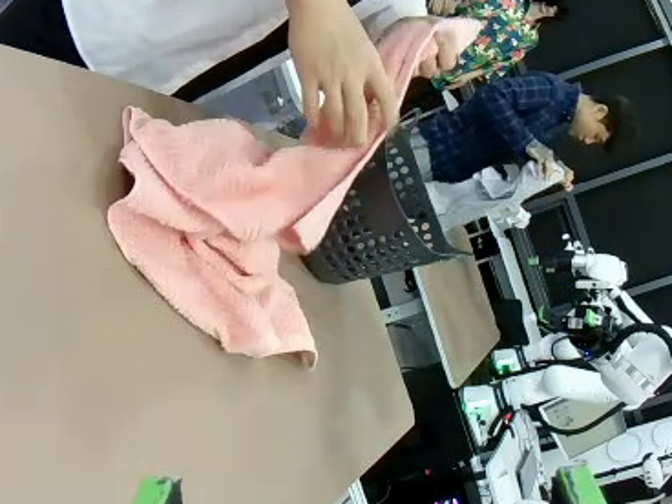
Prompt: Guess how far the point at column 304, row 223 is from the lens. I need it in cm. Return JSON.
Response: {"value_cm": 79.5}

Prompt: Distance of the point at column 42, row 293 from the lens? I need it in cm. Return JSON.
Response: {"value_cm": 54.1}

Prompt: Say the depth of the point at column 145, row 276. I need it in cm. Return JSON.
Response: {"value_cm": 68.7}

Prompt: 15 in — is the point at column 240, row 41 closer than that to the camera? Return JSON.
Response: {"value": false}

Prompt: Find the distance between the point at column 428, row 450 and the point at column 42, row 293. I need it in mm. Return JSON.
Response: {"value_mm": 1840}

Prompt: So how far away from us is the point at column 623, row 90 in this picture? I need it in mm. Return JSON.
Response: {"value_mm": 4599}

